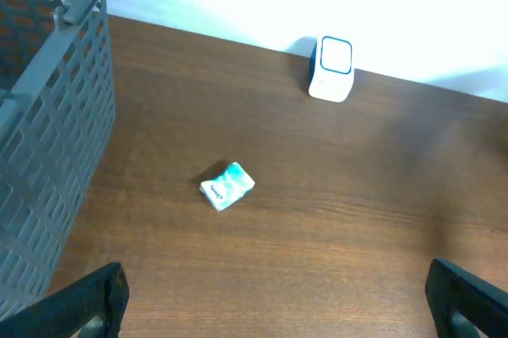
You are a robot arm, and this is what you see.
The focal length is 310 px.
(1) Looking from the camera, where would a wedge on the white barcode scanner stop it from drifting sideways into the small teal packet at (227, 188), left or right?
Solution: left
(2) After a horizontal flip (left swapped with right), which half of the image would the white barcode scanner be in, right or left?
Solution: left
(3) Scanning upward from the bottom edge of the image, which of the small teal packet at (227, 188) or the white barcode scanner do you hit last?
Solution: the white barcode scanner
